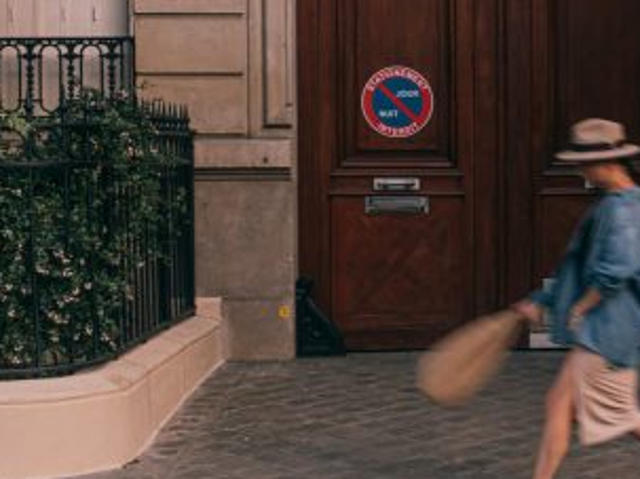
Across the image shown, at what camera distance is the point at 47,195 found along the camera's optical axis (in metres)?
7.90

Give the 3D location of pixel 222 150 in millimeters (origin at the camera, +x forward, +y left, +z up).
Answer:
(10794, 625, 573)

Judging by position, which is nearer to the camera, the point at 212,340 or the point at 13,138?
the point at 13,138

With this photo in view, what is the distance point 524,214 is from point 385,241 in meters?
0.95

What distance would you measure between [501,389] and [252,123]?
2536 millimetres

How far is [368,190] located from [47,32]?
2327mm

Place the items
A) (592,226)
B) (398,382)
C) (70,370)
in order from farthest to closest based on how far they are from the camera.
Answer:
(398,382), (70,370), (592,226)

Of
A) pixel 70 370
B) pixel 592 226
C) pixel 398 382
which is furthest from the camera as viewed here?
pixel 398 382

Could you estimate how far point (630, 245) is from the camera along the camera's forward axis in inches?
249

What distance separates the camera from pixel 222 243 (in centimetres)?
1090

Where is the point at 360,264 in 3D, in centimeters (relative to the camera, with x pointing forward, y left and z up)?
(1112, -27, -17)

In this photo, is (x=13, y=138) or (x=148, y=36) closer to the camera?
(x=13, y=138)

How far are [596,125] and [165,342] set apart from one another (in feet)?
11.3

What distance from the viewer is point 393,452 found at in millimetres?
7936

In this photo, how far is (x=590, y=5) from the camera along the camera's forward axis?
430 inches

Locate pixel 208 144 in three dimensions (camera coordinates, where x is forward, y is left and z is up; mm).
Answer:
(10810, 721, 615)

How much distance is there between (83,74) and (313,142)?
5.10ft

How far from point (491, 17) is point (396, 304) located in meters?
2.02

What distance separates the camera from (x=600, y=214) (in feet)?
21.1

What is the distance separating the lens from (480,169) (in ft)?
36.2

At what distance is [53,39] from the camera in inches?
428

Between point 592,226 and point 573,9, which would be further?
point 573,9

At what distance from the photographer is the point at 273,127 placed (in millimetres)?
10848
